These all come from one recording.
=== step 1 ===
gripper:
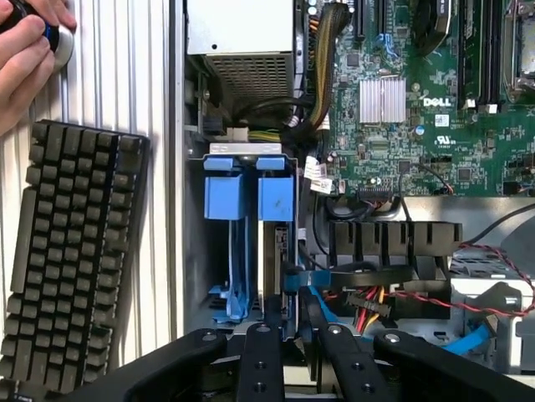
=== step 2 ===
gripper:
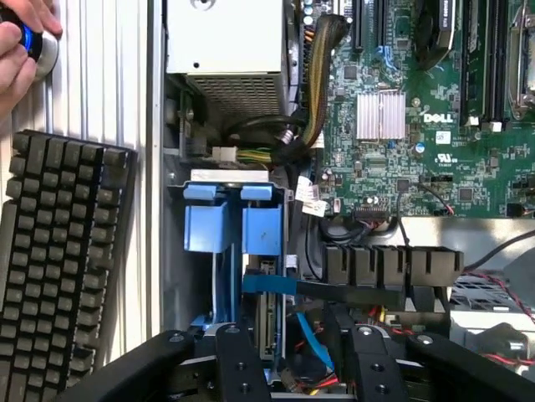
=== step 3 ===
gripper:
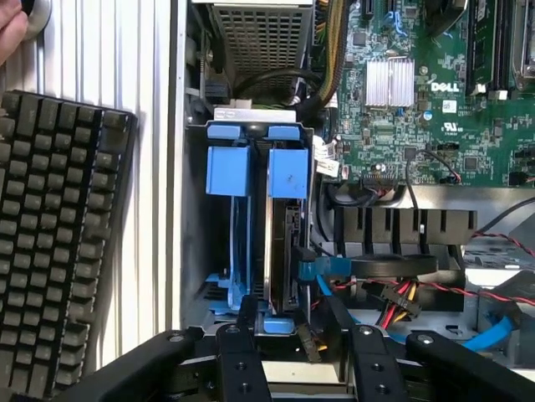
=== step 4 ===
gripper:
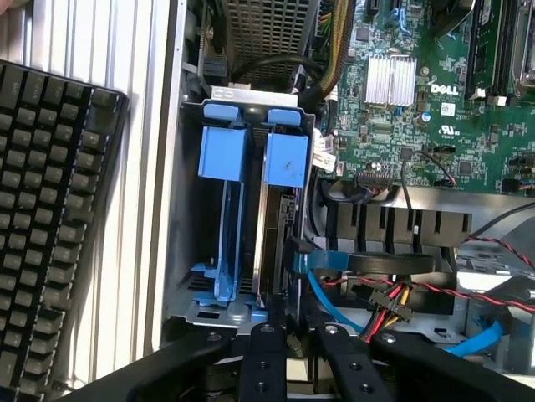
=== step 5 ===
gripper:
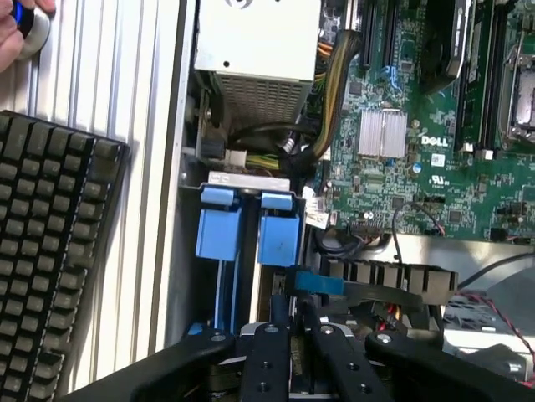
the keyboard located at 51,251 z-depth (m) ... 0.307
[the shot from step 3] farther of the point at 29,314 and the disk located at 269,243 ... point at 29,314
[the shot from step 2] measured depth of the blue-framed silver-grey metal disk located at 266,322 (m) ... 0.194
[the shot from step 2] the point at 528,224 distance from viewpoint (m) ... 0.313
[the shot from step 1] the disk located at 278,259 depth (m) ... 0.212
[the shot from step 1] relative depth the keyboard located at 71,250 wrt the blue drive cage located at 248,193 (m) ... 0.113
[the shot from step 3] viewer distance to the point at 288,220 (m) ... 0.189
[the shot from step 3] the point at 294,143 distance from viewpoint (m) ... 0.184
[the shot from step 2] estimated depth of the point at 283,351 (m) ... 0.196
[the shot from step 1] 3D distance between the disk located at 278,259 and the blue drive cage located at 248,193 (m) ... 0.055
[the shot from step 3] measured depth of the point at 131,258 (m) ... 0.350
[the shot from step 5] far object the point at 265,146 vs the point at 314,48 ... point at 265,146
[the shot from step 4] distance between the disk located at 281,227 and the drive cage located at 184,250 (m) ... 0.073
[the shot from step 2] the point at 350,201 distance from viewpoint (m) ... 0.320
